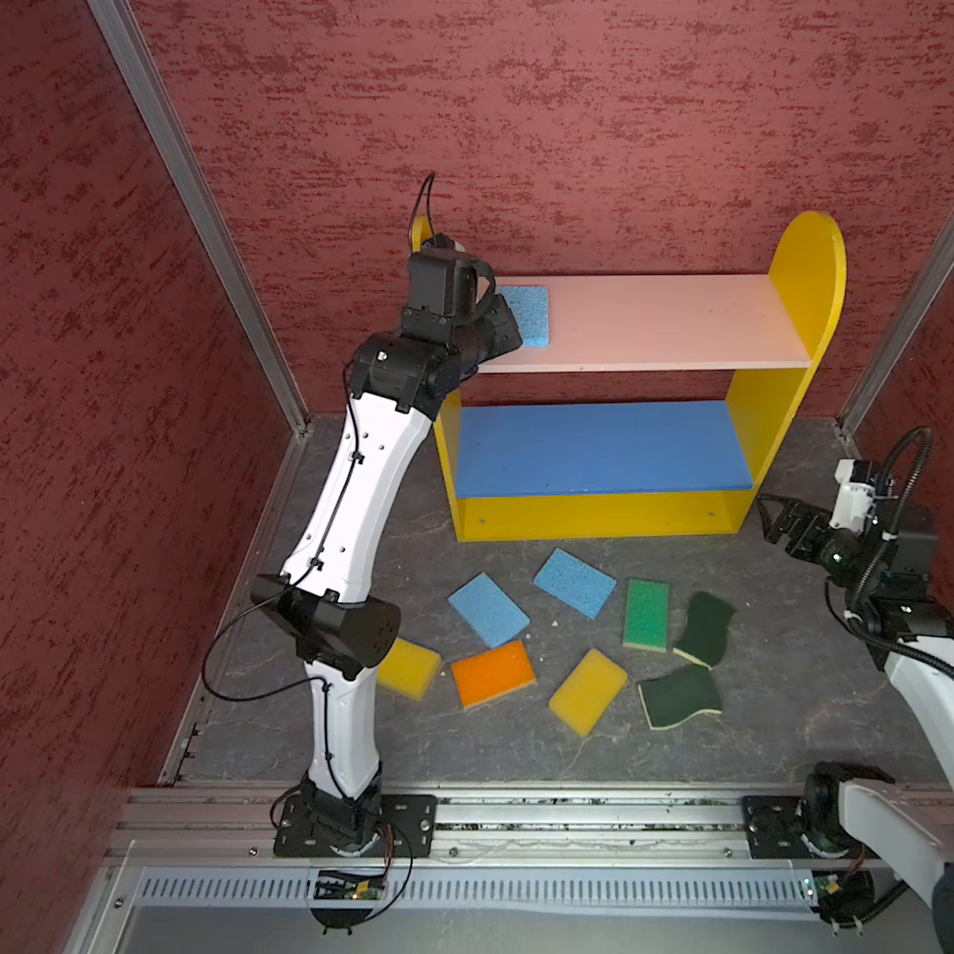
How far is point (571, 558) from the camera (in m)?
1.01
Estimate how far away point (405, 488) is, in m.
1.13
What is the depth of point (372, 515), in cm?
50.6
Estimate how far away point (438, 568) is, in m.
1.01
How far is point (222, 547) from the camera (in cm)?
100.9
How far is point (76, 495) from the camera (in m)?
0.69
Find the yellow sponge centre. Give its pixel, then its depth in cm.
(591, 691), 86.4 cm
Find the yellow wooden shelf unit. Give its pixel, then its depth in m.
(615, 399), 1.236 m
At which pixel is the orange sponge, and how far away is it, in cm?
(494, 673), 87.7 cm
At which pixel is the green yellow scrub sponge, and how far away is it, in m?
(647, 613), 0.939 m
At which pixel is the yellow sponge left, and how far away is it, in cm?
(409, 669), 87.7 cm
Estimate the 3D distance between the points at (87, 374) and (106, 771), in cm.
50.7
